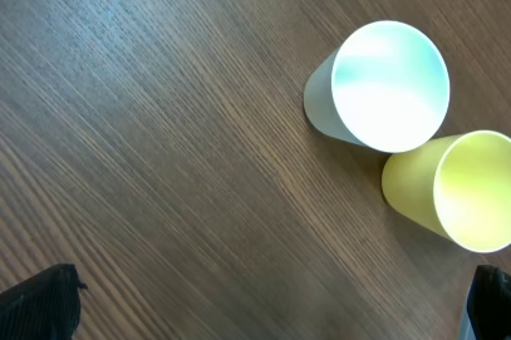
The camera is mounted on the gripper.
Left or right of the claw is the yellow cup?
I'm going with right.

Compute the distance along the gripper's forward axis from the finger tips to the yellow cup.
Around 7.6 inches forward.

